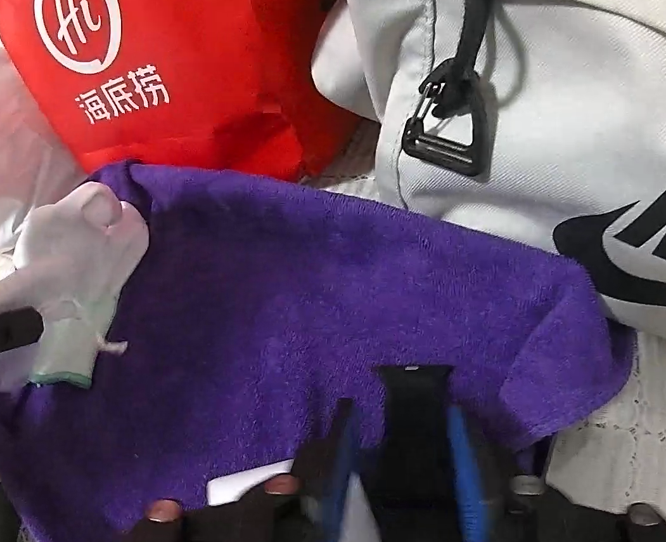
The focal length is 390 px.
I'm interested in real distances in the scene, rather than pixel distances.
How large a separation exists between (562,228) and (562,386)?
5.4 cm

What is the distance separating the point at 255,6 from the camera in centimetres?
14.2

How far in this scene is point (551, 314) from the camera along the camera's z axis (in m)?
0.12

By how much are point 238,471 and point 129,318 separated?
0.12 metres

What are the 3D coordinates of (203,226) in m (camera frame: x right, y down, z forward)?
(-0.078, -0.027, 0.224)

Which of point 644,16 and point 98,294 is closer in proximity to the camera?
point 644,16

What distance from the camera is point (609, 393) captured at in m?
0.10

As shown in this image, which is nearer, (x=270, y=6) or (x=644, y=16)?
(x=644, y=16)

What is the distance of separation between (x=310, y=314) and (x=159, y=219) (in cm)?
13.0

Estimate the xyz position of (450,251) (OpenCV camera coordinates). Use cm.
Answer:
(4.5, -0.8, 14.6)

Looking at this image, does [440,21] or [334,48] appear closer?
[440,21]

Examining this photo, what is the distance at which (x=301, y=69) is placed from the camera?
182 mm

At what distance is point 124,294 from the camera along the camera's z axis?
21.6cm

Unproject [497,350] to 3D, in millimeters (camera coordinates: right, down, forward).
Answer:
(62, 30, 136)

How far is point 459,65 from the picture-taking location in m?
0.11

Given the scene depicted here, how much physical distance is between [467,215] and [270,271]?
0.10m

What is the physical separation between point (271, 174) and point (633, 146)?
18.2 cm

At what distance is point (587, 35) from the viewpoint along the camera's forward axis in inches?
2.94

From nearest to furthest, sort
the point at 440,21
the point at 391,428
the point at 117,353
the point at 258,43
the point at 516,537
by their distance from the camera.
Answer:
the point at 516,537 < the point at 440,21 < the point at 391,428 < the point at 258,43 < the point at 117,353

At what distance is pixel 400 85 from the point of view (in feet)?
0.44

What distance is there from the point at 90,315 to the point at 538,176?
0.24 metres

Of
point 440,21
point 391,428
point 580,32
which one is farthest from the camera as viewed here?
point 391,428

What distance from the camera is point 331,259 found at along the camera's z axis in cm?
18.1
